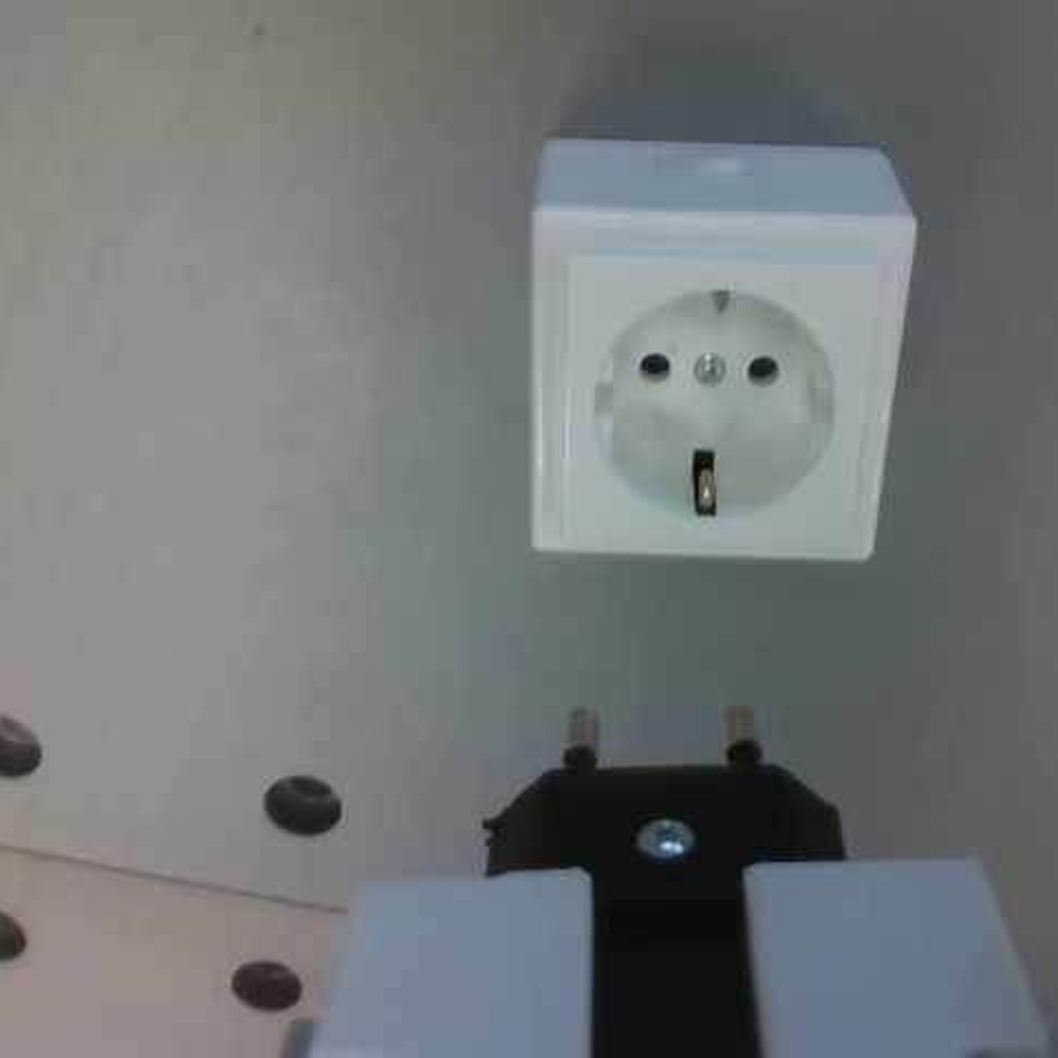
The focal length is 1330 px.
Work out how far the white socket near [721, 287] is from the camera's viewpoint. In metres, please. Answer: Maybe 0.205 metres.
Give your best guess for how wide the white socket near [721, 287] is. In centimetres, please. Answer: About 5.8 centimetres, judging by the image.
